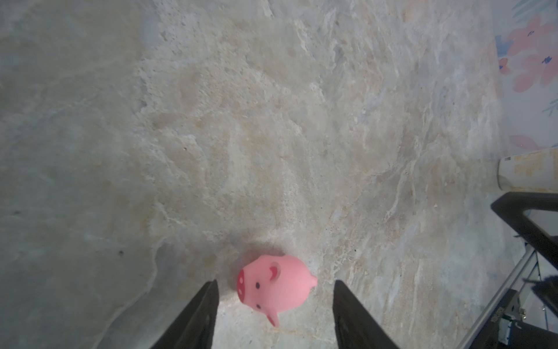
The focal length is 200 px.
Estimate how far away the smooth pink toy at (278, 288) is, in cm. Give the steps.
Actual size ≈ 3.7 cm
Opposite edges: (252, 262), (296, 306)
Size in the image = sqrt((296 - 252)^2 + (306 - 262)^2) = 62 px
Distance from the camera = focal length * actual size / size in the image = 200 * 3.7 / 62 = 11.9 cm
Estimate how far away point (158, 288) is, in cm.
10.8
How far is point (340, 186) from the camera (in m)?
0.178
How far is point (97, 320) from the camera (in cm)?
9.5
